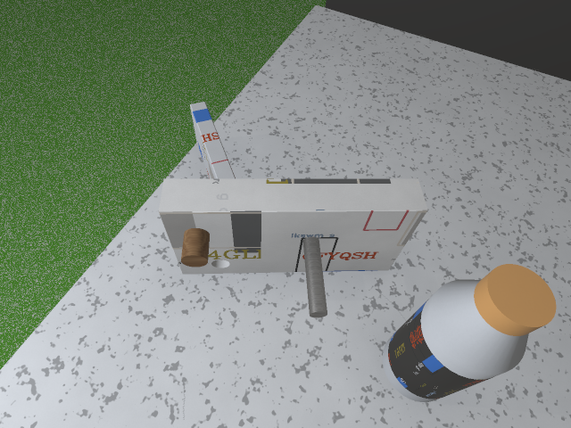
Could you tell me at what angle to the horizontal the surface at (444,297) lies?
65 degrees
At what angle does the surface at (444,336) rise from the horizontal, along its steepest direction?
65 degrees
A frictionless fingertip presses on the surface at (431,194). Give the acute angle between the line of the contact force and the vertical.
0 degrees
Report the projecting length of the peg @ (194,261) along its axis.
0.8 in
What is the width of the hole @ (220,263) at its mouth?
0.6 in
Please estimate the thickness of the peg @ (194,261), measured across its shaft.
0.7 in
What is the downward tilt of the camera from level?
56 degrees
